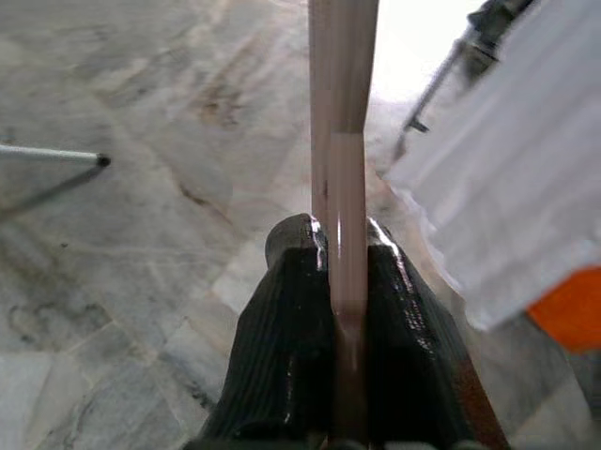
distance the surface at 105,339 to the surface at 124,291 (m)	0.097
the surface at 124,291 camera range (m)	0.745
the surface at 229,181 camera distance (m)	0.913
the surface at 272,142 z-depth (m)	1.009
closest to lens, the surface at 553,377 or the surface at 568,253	surface at 568,253
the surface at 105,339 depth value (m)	0.688
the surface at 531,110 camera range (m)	0.667
